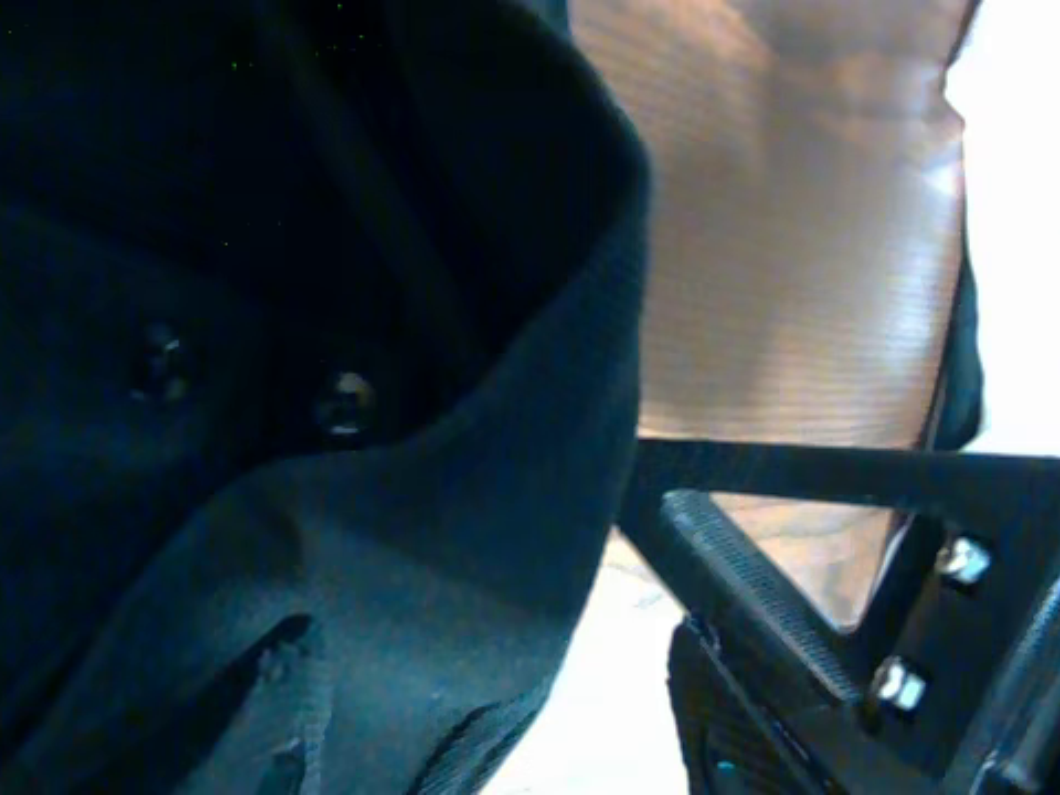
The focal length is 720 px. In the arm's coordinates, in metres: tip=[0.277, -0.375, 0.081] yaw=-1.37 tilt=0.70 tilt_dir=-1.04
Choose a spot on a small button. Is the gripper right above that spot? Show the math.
Small button: pixel (160, 361)
Where the gripper would land: (430, 602)
Offset right in the image: about -0.020 m
Offset up in the image: about 0.030 m
Image right, in the arm's axes = (cos(yaw), sin(yaw)) = (cos(-1.37), sin(-1.37)) = (0.199, -0.980)
Image up, in the arm's axes = (-sin(yaw), cos(yaw)) = (0.980, 0.199)
Move = offset right * image right + offset up * image up = -0.020 * (0.199, -0.980) + 0.030 * (0.980, 0.199) = (0.025, 0.026) m
Target = tip + move = (0.277, -0.375) + (0.025, 0.026) = (0.302, -0.349) m
Distance to move = sqrt(0.025^2 + 0.026^2) = 0.036 m
Lined up (within 0.02 m)? 0.036 >= 0.02, so no
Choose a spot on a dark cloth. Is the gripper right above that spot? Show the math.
Dark cloth: pixel (34, 219)
Where the gripper would land: (430, 602)
Offset right in the image: about -0.038 m
Offset up in the image: about 0.056 m
Image right, in the arm's axes = (cos(yaw), sin(yaw)) = (cos(-1.37), sin(-1.37)) = (0.199, -0.980)
Image up, in the arm's axes = (-sin(yaw), cos(yaw)) = (0.980, 0.199)
Move = offset right * image right + offset up * image up = -0.038 * (0.199, -0.980) + 0.056 * (0.980, 0.199) = (0.047, 0.048) m
Target = tip + move = (0.277, -0.375) + (0.047, 0.048) = (0.324, -0.327) m
Distance to move = sqrt(0.047^2 + 0.048^2) = 0.067 m
Lined up (within 0.02 m)? 0.067 >= 0.02, so no
